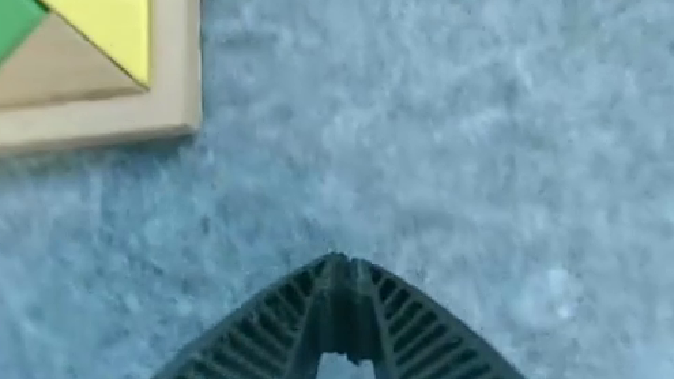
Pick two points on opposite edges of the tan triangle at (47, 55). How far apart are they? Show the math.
Actual size ≈ 2.2 cm
Opposite edges: (44, 20), (53, 103)
Size in pixels = √((53 - 44)² + (103 - 20)²) = 83 px
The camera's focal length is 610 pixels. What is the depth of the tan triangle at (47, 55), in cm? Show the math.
Distance = focal length × actual size / size in pixels = 610 × 2.2 / 83 = 16.2 cm
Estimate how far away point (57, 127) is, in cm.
14.9
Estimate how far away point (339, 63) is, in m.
0.154
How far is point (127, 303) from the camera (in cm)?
14.7
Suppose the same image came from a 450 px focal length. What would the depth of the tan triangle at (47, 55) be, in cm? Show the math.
Distance = focal length × actual size / size in pixels = 450 × 2.2 / 83 = 11.9 cm
